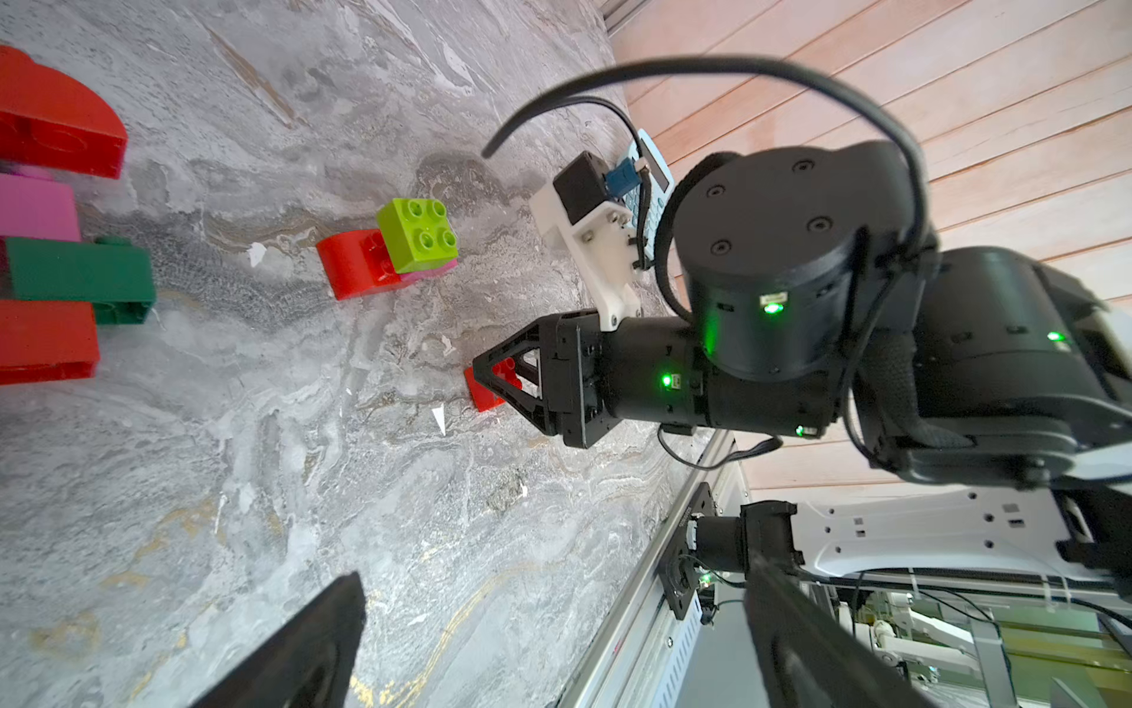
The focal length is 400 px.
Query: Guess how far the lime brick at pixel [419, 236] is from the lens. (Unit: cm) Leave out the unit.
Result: 20.6
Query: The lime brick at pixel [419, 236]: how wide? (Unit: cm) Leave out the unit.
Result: 3.6
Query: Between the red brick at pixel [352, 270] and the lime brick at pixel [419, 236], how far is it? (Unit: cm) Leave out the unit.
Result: 4.7
